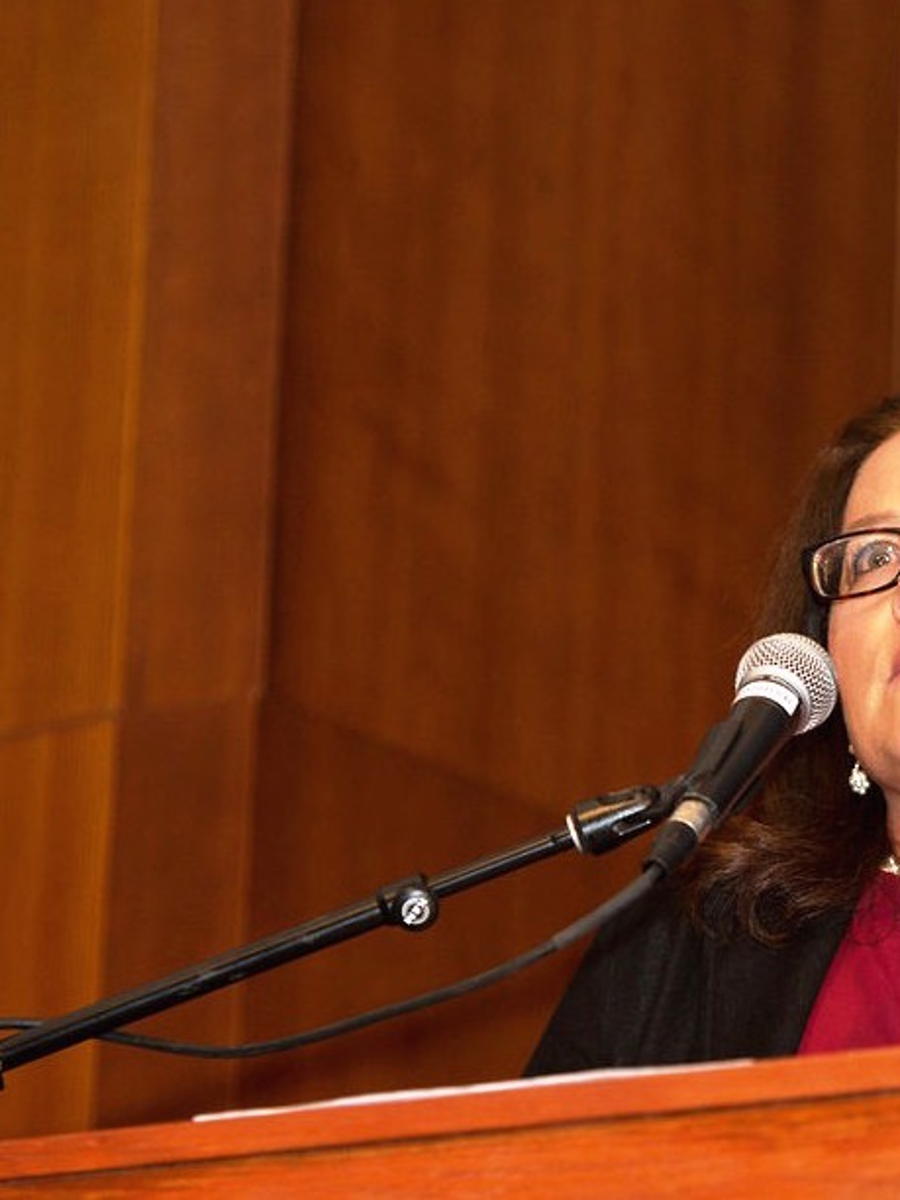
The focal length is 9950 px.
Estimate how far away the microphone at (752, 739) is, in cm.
451.8
